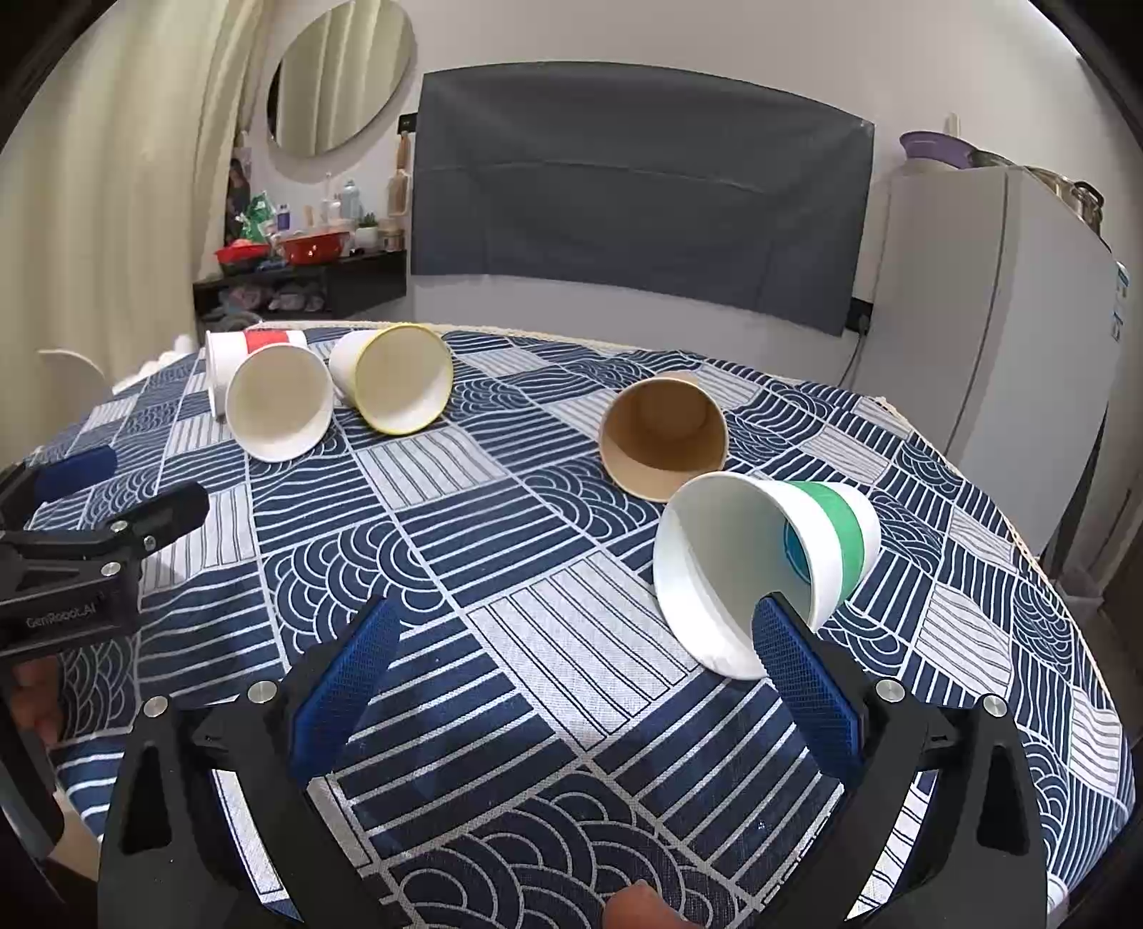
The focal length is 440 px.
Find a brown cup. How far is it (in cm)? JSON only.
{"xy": [665, 447], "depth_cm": 27.0}
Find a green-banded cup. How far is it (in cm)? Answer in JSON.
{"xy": [758, 565], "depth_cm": 17.7}
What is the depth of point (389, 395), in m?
0.271
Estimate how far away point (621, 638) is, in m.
0.161
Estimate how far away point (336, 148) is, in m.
0.880
